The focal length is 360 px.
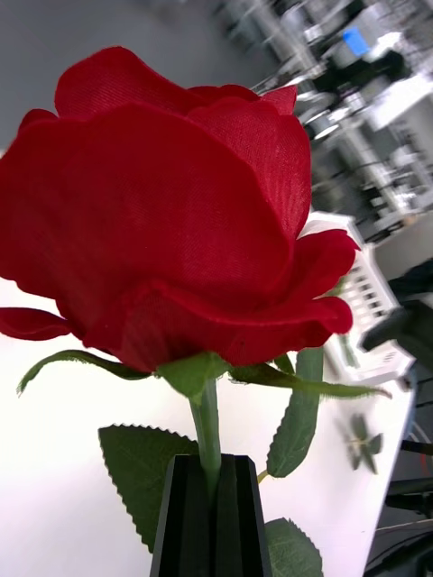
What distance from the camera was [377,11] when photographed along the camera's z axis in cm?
174.4

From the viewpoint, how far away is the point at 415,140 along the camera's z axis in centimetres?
464.1

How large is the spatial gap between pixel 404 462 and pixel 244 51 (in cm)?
478.4

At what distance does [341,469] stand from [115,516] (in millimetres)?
427

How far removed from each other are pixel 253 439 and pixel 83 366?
0.855 feet

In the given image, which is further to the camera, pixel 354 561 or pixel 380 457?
pixel 380 457

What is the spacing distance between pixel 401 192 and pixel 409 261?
1.417 metres

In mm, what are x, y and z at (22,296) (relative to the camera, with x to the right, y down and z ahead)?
(-198, 8, 362)

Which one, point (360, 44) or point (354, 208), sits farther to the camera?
point (354, 208)

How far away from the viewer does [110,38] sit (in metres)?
2.389

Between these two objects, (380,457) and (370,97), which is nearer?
(380,457)

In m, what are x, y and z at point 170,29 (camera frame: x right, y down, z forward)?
(-0.401, -2.348, 3.158)

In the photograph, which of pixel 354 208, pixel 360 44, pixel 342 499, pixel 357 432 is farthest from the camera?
pixel 354 208

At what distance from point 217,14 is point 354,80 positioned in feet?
11.632

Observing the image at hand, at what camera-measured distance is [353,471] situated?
62.5 cm

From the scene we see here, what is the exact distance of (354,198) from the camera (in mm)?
3783

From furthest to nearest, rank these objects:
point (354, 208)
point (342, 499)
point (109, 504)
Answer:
point (354, 208)
point (342, 499)
point (109, 504)

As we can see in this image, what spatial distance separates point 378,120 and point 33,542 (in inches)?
118.51

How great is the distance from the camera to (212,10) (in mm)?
4315

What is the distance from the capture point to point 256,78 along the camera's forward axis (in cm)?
426.5

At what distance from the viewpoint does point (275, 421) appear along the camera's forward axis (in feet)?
1.775

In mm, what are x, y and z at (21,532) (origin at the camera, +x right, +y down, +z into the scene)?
(-152, 192, 276)

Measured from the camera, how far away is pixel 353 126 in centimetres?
272.7
